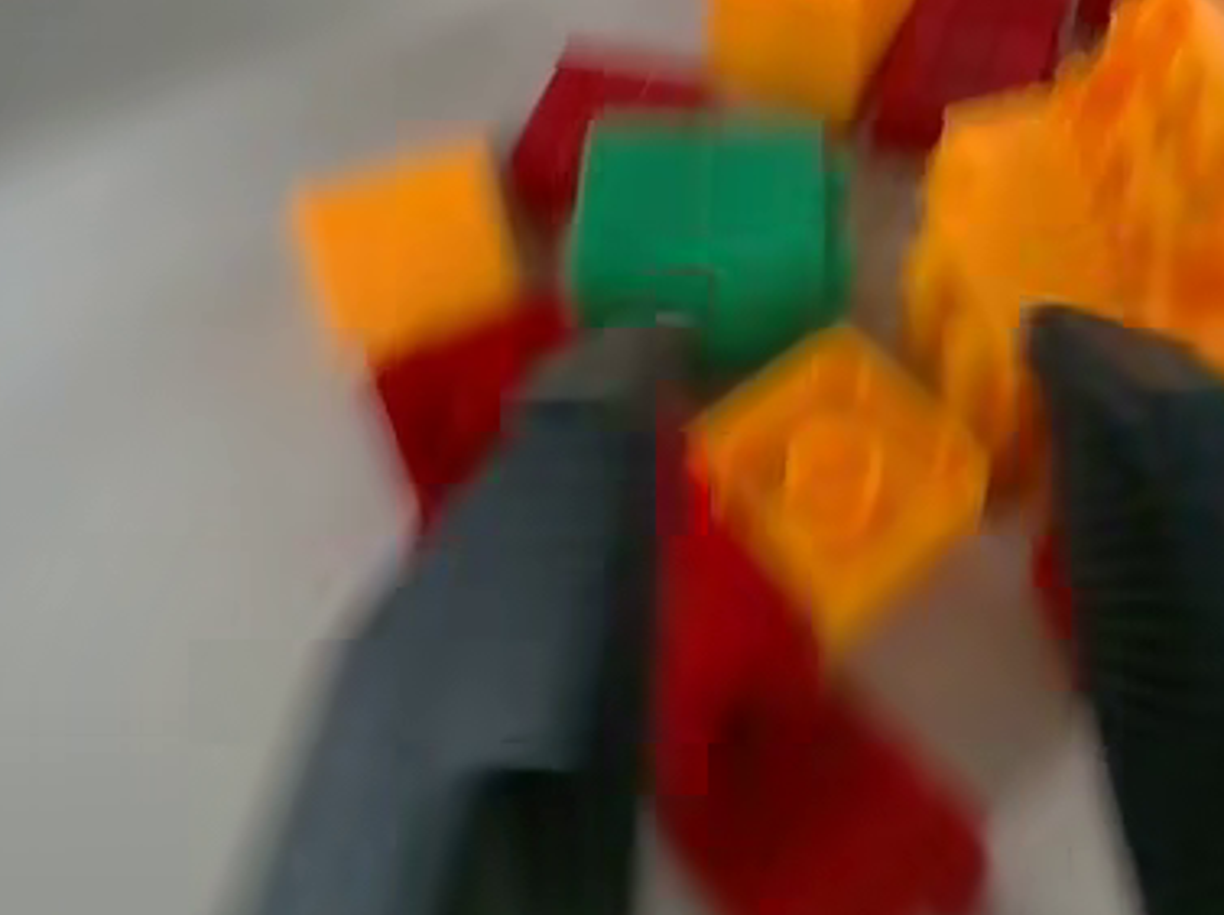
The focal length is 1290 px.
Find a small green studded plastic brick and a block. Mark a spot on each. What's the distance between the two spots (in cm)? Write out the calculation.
Small green studded plastic brick: at (706, 219), depth ~ 17.2 cm
Block: at (404, 241), depth ~ 17.9 cm
Gap across the image ~ 4.3 cm
Depth gap = 17.9 - 17.2 = 0.7 cm
Straight-line distance = sqrt(gap across the image**2 + depth gap**2) = sqrt(4.3**2 + 0.7**2) = 4.4 cm
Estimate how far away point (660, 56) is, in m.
0.230
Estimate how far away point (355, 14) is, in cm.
24.1
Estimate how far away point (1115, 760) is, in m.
0.080
